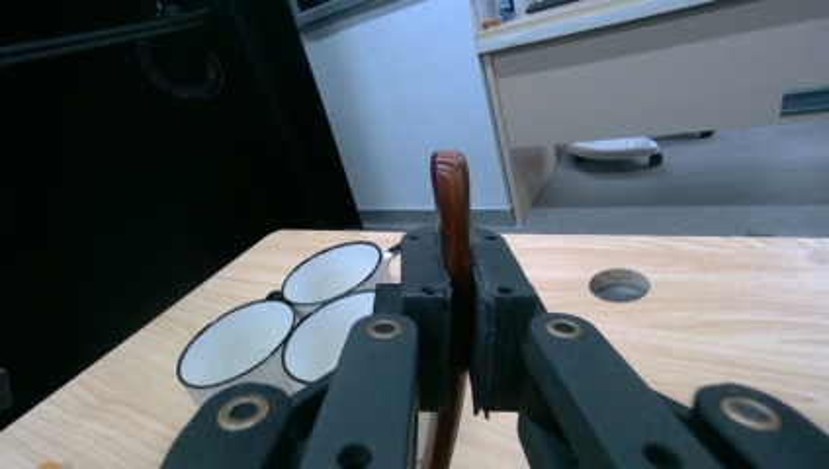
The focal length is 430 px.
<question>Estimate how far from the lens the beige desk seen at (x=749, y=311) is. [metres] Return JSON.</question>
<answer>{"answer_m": 0.313}</answer>
